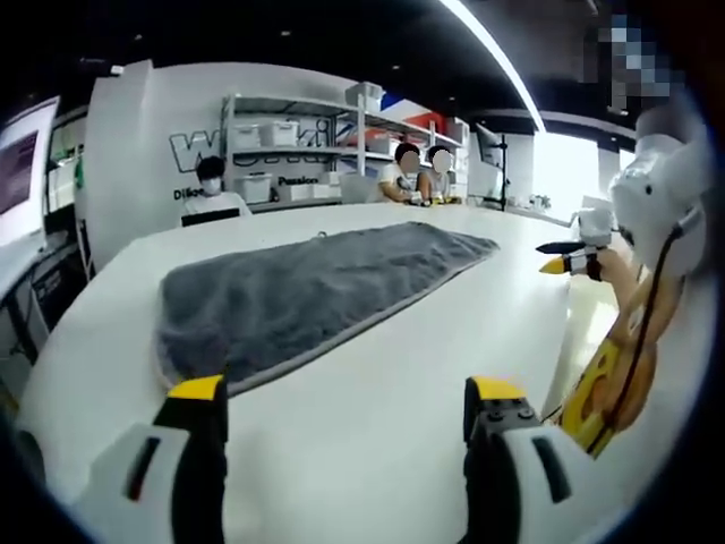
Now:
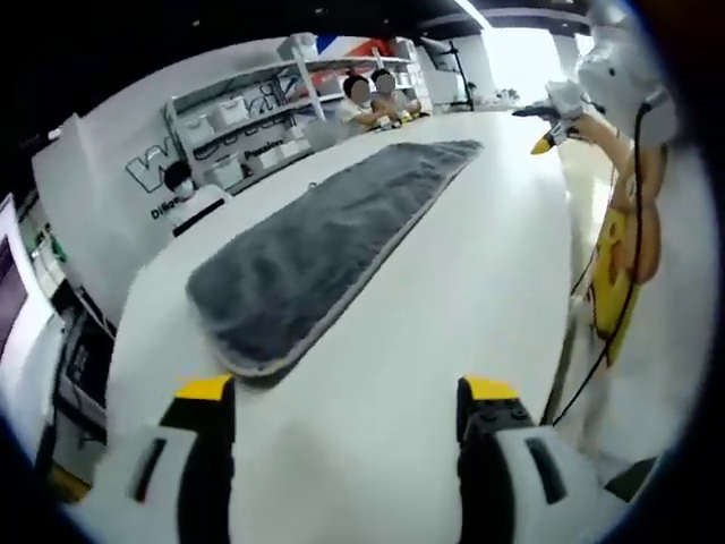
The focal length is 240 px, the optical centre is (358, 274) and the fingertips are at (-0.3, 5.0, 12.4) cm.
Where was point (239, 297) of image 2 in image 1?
[201, 312]
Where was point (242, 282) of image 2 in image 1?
[210, 300]
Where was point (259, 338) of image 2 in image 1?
[198, 360]
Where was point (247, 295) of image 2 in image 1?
[207, 314]
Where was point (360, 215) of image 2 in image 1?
[350, 283]
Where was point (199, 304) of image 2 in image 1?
[166, 301]
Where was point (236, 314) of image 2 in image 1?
[191, 327]
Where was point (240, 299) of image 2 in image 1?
[200, 315]
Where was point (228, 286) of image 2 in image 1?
[198, 297]
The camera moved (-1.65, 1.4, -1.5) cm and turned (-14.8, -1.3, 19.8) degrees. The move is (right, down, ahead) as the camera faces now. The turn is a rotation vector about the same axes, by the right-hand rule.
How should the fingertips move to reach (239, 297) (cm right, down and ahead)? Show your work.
In image 1: (201, 312)
Lens distortion: too large to triangulate
Estimated depth ~ 25.1 cm
Right of the camera ~ -13.7 cm
Down from the camera ~ 2.7 cm
From the fingertips = (right, down, depth) - fingertips = (-13.7, 2.7, 25.1) - (-0.3, 5.0, 12.4) = (-13.4, -2.3, 12.7) cm
Between the fingers? no
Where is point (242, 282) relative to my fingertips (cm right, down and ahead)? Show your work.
In image 1: (210, 300)
Lens distortion: too large to triangulate
Estimated depth ~ 27.4 cm
Right of the camera ~ -14.4 cm
Down from the camera ~ 1.1 cm
From the fingertips = (right, down, depth) - fingertips = (-14.4, 1.1, 27.4) - (-0.3, 5.0, 12.4) = (-14.1, -3.9, 15.0) cm
Between the fingers? no
